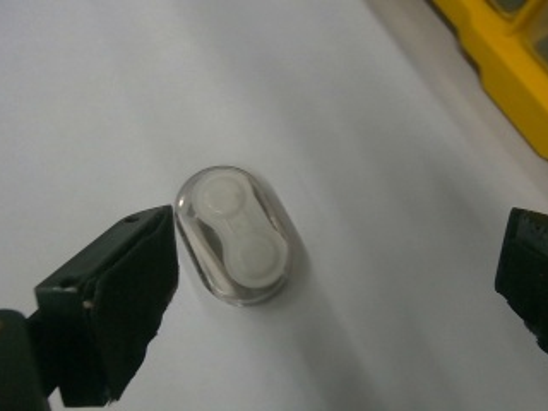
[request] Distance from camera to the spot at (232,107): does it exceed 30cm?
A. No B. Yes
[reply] A.
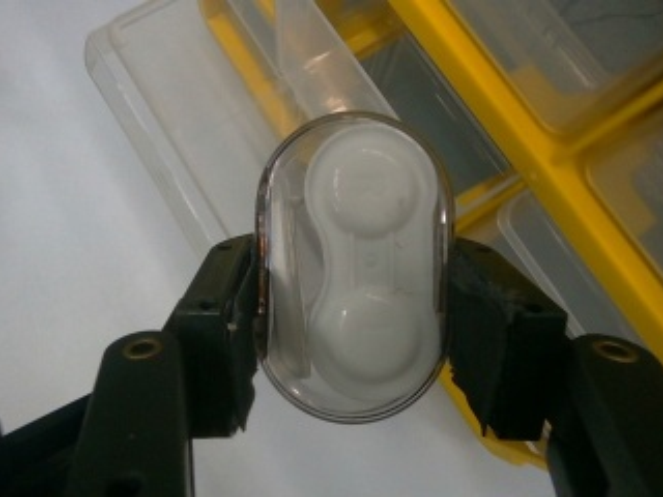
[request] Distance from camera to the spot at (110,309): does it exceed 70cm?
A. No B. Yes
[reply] A.
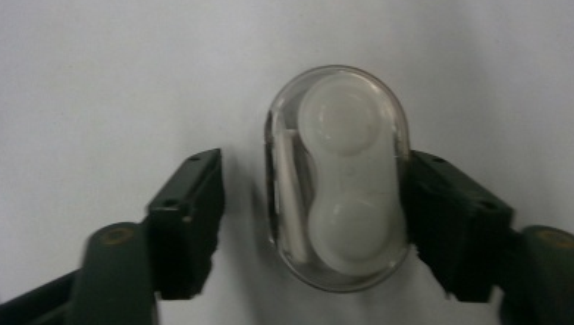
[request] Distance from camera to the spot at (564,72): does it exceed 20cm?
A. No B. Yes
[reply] A.
